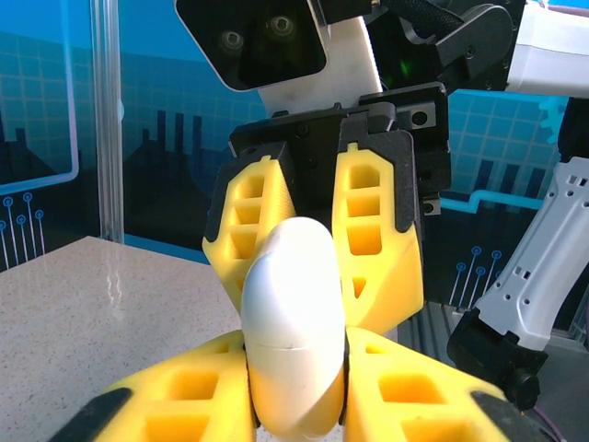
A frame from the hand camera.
> What is the range offset of the point at [448, 210] behind the point at [576, 204]?
Approx. 33 cm.
> How much is the distance from the point at [448, 210] to the point at [104, 353]?
Approx. 62 cm.
> How much further away from here is the point at [104, 353] than the point at [413, 110]?
Approx. 34 cm.
> What's the 3D distance the point at [116, 237] to the point at [571, 284]?
Approx. 88 cm.
> what is distance of the point at [571, 284] to the camera
Approx. 36 cm.
> the depth at the point at [116, 237]?
Approx. 87 cm.
> What is the distance between the point at [576, 204] and the point at [413, 110], measured point to point?
Approx. 31 cm.
> Distance of the point at [27, 380] from the lens?
Approx. 43 cm.
